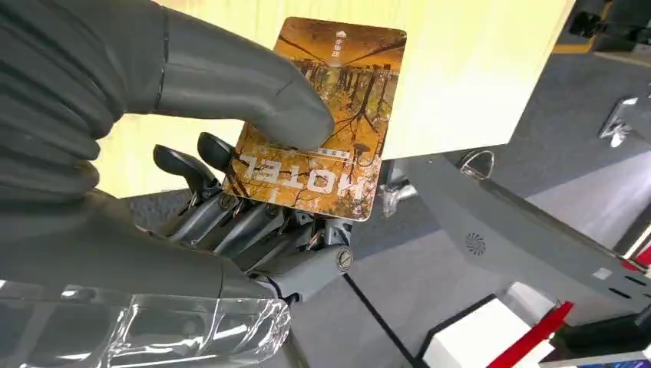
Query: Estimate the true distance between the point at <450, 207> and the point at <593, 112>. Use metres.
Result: 1.90 m
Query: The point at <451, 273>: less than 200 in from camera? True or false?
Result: true
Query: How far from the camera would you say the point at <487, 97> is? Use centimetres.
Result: 41 cm
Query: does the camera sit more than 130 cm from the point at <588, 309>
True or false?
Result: false
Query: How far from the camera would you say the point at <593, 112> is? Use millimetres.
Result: 2402 mm
